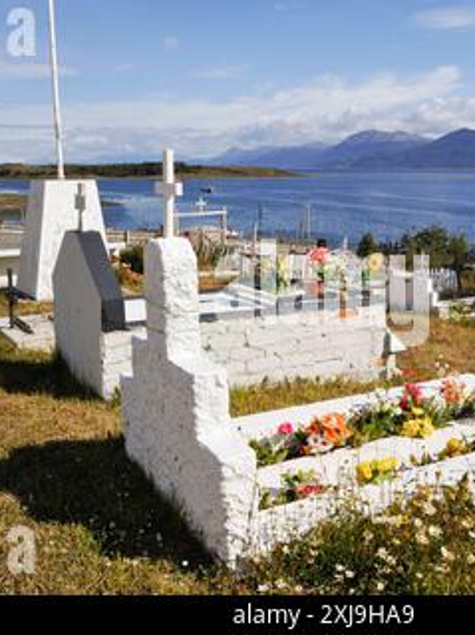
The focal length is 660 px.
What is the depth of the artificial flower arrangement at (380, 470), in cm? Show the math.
Endpoints: (355, 474), (400, 464)
Real size ≈ 31.6 cm
Size in the image = √((400 - 355)² + (474 - 464)²) = 46 px
Distance = focal length · real size / size in the image = 660 · 31.6 / 46 = 453.4 cm
